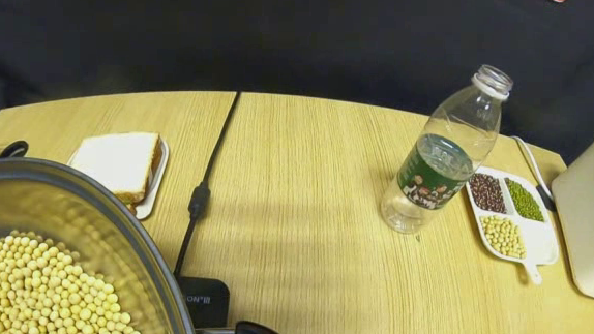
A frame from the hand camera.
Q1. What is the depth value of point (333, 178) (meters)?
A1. 0.42 m.

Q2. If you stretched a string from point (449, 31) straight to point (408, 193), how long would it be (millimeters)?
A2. 333 mm.

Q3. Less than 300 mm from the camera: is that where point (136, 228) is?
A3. Yes.

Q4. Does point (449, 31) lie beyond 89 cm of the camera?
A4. No.

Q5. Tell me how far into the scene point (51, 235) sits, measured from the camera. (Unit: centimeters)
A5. 17 cm.

